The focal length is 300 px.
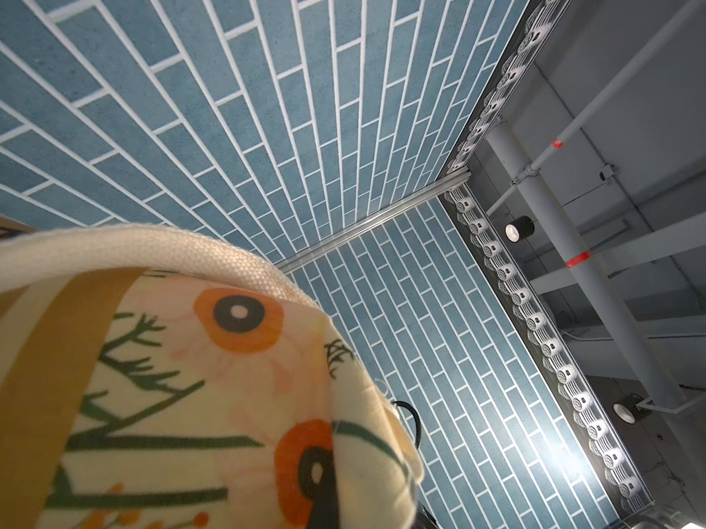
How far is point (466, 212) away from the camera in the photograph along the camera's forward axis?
37.05 inches

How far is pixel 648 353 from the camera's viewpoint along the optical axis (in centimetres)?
188.7

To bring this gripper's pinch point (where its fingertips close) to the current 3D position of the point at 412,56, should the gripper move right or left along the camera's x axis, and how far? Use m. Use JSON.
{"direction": "right", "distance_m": 0.088}

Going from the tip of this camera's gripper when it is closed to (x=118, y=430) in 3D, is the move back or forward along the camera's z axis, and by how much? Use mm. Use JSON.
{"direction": "back", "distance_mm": 17}

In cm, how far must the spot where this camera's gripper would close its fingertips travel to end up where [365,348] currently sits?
75.9

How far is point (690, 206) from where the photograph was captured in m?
1.934

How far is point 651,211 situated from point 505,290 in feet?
6.911

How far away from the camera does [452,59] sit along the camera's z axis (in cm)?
49.9

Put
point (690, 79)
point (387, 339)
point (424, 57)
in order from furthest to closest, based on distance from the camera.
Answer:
point (690, 79) → point (387, 339) → point (424, 57)

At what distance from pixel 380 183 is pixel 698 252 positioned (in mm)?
2541

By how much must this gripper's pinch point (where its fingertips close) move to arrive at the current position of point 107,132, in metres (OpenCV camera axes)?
(-0.264, -0.190, 0.233)

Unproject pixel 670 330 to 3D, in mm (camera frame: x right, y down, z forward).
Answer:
(2282, 445, 2153)

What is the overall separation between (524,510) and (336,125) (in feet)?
3.189

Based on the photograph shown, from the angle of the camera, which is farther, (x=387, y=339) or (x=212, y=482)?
(x=387, y=339)

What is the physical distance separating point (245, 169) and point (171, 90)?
0.160 m

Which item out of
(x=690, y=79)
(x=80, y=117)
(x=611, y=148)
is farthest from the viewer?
(x=611, y=148)

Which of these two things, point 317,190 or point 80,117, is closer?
point 80,117

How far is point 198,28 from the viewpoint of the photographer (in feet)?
0.957

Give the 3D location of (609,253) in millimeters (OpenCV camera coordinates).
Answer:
(1799, -68, 2129)

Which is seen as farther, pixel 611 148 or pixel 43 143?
pixel 611 148

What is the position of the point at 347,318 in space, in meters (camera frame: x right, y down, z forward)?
(-0.017, 0.150, 0.849)

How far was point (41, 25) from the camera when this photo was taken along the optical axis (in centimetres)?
23.8

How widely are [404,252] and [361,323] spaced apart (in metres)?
0.242

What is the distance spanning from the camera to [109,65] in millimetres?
280

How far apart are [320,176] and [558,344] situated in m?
0.790

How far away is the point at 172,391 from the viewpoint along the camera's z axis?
0.083 m

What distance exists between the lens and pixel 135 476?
0.070 meters
